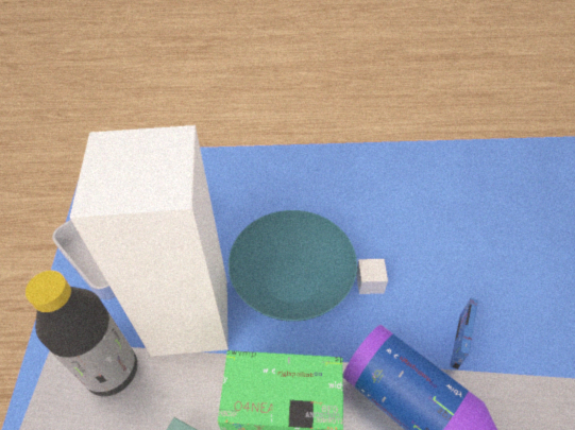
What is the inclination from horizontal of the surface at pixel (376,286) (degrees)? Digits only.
88
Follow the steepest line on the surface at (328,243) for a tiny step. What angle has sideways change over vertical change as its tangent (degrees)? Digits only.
45
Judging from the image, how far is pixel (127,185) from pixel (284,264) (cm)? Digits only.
28
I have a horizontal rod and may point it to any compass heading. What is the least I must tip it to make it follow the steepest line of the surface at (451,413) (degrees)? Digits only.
12
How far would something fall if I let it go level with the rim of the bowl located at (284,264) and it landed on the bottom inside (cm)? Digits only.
4
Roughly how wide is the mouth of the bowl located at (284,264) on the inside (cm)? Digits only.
14
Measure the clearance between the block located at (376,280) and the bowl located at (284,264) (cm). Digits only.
1
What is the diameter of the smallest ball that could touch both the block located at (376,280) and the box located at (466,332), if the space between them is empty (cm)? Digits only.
9
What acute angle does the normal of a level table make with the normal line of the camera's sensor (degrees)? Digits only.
37
